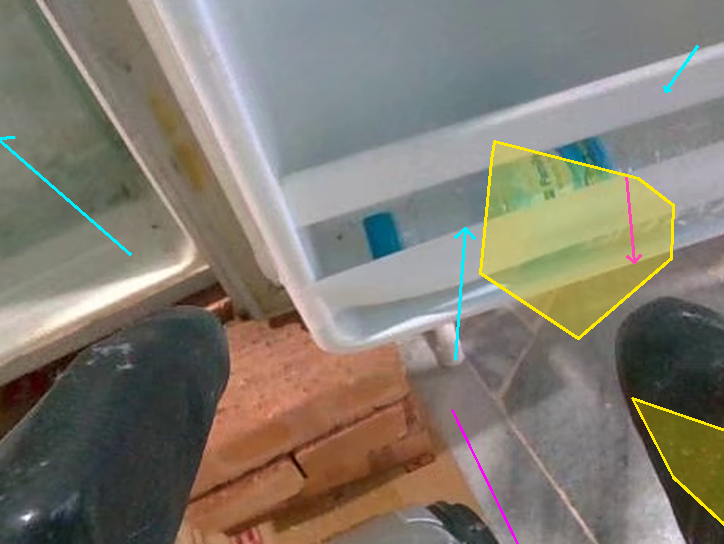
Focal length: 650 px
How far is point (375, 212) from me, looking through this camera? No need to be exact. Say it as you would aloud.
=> Two hundred ninety-seven millimetres.
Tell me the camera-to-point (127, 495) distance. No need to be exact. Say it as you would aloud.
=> Sixty-five millimetres.
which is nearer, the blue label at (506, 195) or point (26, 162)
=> The blue label at (506, 195).
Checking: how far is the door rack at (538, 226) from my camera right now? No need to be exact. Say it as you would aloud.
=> Three hundred five millimetres.
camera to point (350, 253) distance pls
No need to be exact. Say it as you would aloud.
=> Three hundred one millimetres.
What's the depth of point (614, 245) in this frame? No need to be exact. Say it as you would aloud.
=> Three hundred twenty-eight millimetres.
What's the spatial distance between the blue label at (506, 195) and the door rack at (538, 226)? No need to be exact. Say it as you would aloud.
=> Twenty-two millimetres.
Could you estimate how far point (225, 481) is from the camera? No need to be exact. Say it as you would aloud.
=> Four hundred ninety-two millimetres.
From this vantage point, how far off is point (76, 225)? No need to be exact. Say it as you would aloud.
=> Five hundred one millimetres.
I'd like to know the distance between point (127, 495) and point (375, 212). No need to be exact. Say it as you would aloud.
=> Two hundred forty millimetres.
